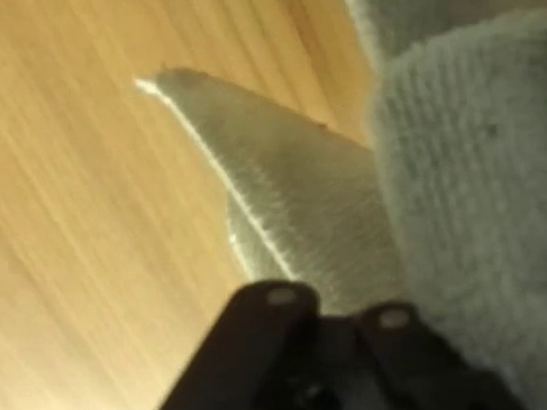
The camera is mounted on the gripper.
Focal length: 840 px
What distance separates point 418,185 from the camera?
0.126 m
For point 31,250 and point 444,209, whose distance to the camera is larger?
Point 31,250
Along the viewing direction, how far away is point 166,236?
0.259 m
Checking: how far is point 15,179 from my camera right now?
0.255 m
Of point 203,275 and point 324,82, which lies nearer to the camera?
Point 324,82
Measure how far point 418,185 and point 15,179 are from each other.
0.161 m
